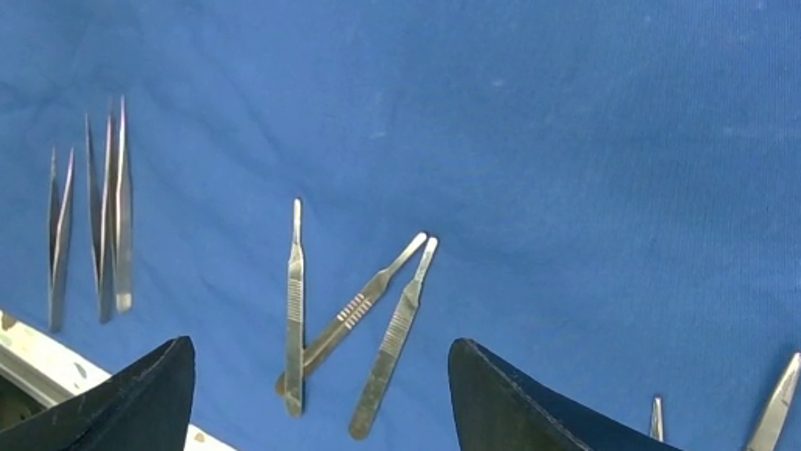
Input: Looking at this frame, how far are the fingertips from the cloth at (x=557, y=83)?
Output: 14.8 centimeters away.
